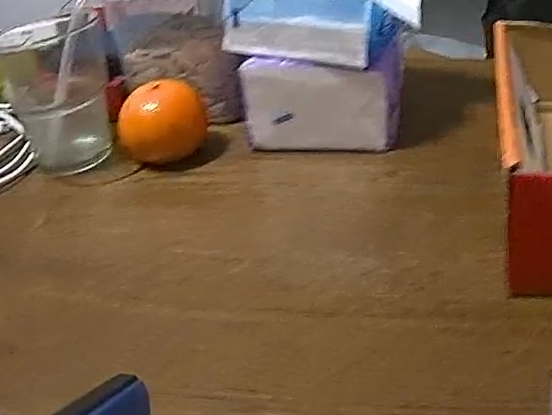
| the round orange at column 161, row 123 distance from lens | 45.0 centimeters. |
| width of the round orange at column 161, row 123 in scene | 6.4 centimeters. |
